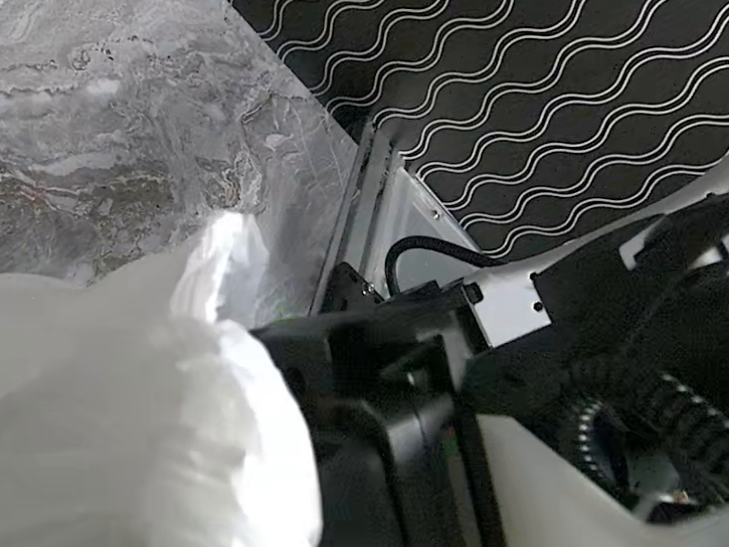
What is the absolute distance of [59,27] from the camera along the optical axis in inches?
18.31

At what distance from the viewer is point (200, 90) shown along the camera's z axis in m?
0.563

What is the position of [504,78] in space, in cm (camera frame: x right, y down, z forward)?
(13.4, -18.6, 70.1)

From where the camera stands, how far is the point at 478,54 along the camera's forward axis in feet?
2.255

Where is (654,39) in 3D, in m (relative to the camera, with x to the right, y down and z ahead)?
(0.253, -0.200, 0.646)

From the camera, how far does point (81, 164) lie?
44.3 cm

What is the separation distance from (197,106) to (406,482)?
48.0 centimetres

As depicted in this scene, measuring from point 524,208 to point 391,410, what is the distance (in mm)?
706

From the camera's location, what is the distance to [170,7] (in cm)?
56.7

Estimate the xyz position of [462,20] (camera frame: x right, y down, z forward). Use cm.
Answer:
(8.9, -23.2, 66.6)

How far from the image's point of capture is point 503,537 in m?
0.143

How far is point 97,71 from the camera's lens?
1.569 ft

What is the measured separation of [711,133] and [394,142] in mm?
305

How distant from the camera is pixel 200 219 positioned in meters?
0.516

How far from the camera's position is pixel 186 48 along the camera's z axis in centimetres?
56.8
